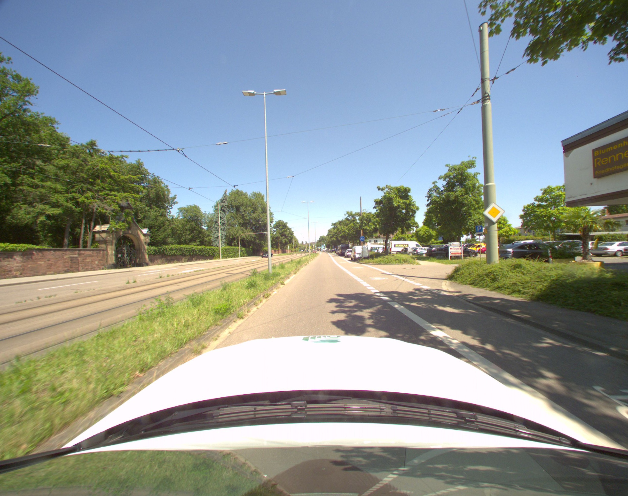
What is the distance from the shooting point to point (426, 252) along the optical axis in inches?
1290

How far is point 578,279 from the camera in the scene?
226 inches

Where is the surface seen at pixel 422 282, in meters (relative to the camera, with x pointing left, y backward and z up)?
(-4.69, -10.63, -1.60)

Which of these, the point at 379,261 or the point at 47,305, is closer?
the point at 47,305

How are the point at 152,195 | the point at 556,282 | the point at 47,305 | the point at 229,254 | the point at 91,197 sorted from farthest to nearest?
the point at 229,254 → the point at 152,195 → the point at 91,197 → the point at 47,305 → the point at 556,282

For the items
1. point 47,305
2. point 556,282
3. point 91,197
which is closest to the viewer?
point 556,282

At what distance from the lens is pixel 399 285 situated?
10018 mm

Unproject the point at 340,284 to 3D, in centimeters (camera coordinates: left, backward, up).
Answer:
(-97, -1015, -164)

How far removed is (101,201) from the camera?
23.9 m

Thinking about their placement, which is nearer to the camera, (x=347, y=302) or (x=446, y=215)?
(x=347, y=302)

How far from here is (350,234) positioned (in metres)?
46.9

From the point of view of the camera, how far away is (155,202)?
31.0 metres

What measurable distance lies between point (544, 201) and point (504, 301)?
3827 centimetres

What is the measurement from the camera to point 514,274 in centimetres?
768

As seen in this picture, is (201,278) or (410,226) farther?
(410,226)

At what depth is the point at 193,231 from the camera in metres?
51.8

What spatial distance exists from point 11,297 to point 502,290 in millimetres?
18560

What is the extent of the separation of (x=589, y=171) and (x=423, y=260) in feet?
46.1

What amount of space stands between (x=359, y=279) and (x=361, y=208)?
33.4 metres

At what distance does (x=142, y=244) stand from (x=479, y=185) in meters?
34.8

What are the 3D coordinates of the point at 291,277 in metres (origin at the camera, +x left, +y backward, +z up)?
(1.52, -13.06, -1.69)

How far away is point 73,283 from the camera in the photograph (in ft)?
44.6

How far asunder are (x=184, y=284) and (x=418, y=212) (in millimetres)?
20430
